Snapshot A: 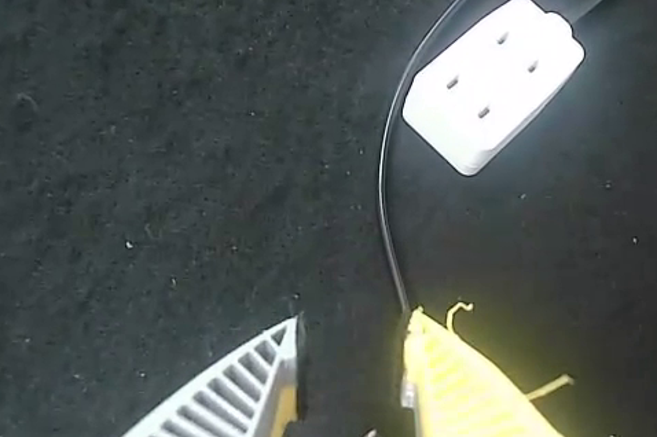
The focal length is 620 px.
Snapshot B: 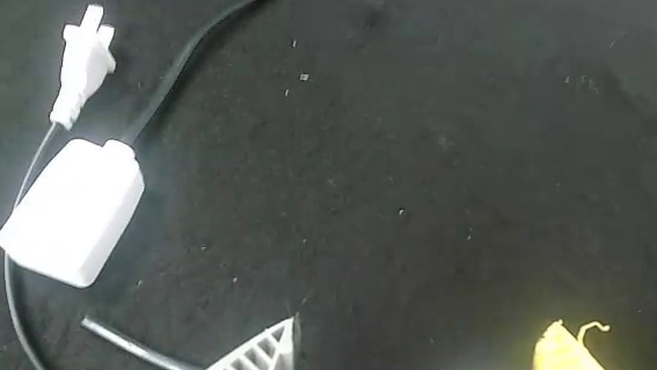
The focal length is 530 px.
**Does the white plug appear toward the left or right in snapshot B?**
left

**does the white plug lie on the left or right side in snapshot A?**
right

